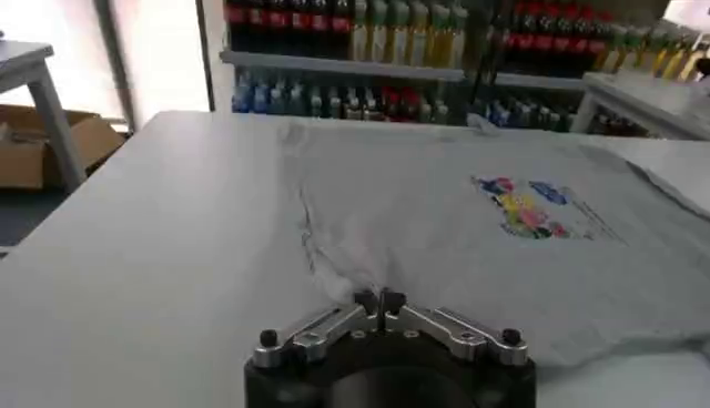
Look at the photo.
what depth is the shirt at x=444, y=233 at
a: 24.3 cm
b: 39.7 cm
b: 39.7 cm

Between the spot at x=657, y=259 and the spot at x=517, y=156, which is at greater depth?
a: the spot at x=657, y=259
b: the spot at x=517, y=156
b: the spot at x=517, y=156

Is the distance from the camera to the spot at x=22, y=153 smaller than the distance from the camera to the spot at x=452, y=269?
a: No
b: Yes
a: No

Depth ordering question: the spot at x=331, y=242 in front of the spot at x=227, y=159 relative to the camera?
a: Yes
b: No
a: Yes

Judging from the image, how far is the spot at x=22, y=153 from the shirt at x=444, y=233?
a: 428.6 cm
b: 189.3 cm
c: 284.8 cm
b: 189.3 cm

